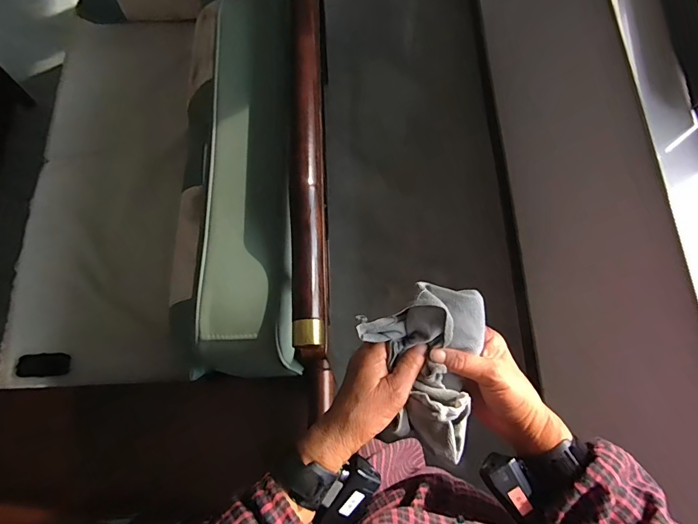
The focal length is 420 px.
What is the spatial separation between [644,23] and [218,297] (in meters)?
1.06

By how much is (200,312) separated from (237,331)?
2.15 inches

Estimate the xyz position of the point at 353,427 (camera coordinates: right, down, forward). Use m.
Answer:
(0.004, 0.143, 0.352)

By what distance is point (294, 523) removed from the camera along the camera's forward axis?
0.33 m

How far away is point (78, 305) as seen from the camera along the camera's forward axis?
1.04 m

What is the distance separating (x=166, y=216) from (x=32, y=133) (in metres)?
0.87

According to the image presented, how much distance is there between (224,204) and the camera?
592mm

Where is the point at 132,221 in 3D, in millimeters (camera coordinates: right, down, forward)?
(-612, -112, 1201)

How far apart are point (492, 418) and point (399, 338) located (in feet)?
0.41

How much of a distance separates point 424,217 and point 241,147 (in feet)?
4.21

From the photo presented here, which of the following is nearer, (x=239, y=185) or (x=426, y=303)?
(x=426, y=303)

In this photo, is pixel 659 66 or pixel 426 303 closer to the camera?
pixel 426 303

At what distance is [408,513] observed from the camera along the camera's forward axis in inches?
12.96

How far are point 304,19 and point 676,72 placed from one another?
2.465 ft

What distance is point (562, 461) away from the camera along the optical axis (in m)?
0.36

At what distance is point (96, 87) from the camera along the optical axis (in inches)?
51.66

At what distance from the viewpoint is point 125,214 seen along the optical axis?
1193 millimetres

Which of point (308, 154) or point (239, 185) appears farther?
point (239, 185)

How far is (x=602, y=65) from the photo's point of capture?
3.027 ft

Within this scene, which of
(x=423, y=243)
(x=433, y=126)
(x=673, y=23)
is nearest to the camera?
(x=673, y=23)

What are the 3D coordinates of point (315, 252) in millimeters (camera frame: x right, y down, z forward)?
(-42, -10, 527)

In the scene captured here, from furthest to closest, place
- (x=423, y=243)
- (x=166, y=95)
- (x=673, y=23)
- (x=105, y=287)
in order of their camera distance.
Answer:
1. (x=423, y=243)
2. (x=166, y=95)
3. (x=105, y=287)
4. (x=673, y=23)

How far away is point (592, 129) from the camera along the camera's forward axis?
1.01 metres
